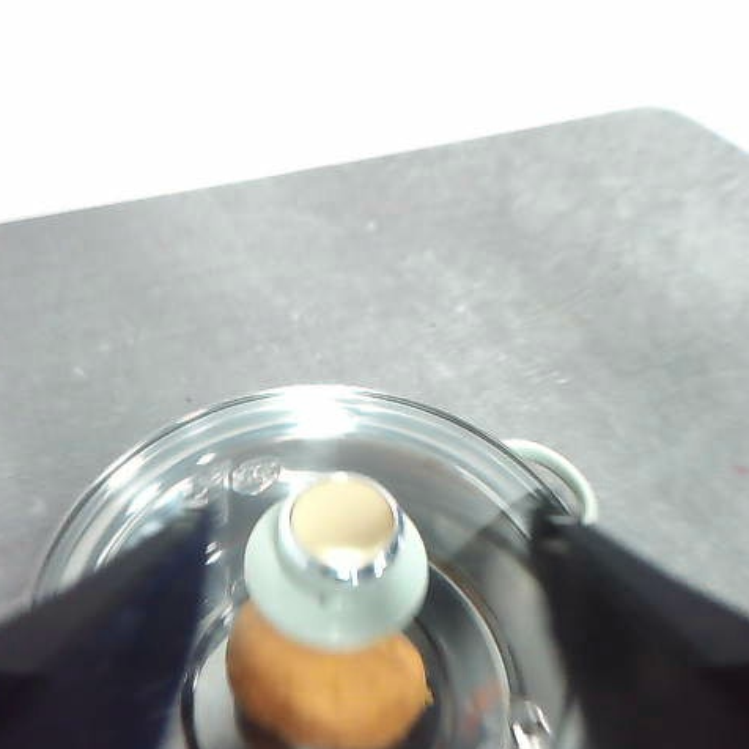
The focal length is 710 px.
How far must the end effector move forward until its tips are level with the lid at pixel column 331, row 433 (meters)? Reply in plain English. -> Looks like 0.222 metres.
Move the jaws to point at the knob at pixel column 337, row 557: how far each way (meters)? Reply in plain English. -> Jog 0.012 metres left and 0.074 metres down.
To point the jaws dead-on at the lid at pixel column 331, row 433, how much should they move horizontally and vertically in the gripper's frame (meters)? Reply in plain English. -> You'd move 0.021 metres left and 0.085 metres down.
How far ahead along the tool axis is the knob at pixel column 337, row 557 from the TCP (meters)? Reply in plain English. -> Still 0.097 metres.
